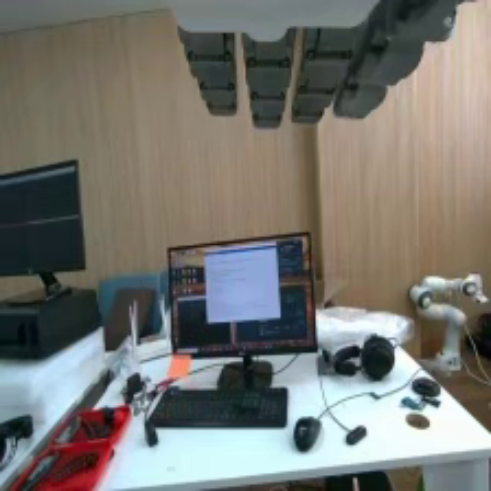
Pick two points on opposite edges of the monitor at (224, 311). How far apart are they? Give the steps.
Actual size: about 53.4 cm
Edge pixels: (172, 314), (314, 306)
Apparent size = sqrt((314 - 172)^2 + (314 - 306)^2) = 142 px
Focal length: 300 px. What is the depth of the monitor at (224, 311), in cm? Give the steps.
Depth = focal length * actual size / apparent size = 300 * 53.4 / 142 = 112.8 cm
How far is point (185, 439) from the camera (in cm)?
87.9
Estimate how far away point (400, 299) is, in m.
2.663
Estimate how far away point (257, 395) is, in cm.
100.2
